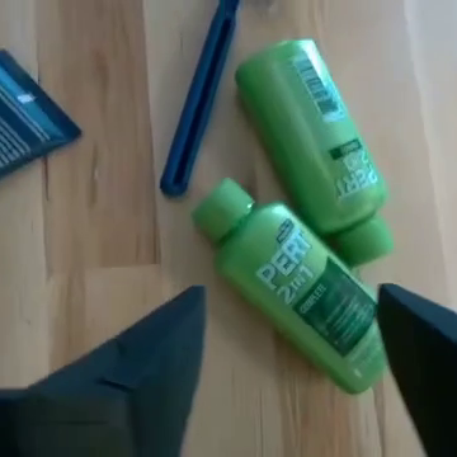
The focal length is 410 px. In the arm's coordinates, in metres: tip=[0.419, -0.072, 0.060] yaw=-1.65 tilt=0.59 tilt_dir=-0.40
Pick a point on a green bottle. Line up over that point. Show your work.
Green bottle: at (274, 260)
Where the gripper would land: (264, 300)
Offset right in the picture ≈ 0.003 m
Offset up in the picture ≈ 0.014 m
Picture right, in the arm's axes = (cos(yaw), sin(yaw)) = (cos(-1.65), sin(-1.65)) = (-0.079, -0.997)
Picture up, in the arm's axes = (-sin(yaw), cos(yaw)) = (0.997, -0.079)
Move = offset right · picture right + offset up · picture up = 0.003 · (-0.079, -0.997) + 0.014 · (0.997, -0.079) = (0.014, -0.004) m
New position = tip + move = (0.419, -0.072) + (0.014, -0.004) = (0.433, -0.076) m
Length of the move = √(0.014² + (-0.004)²) = 0.015 m
Lined up already (within 0.02 m)? 0.015 < 0.02, so yes
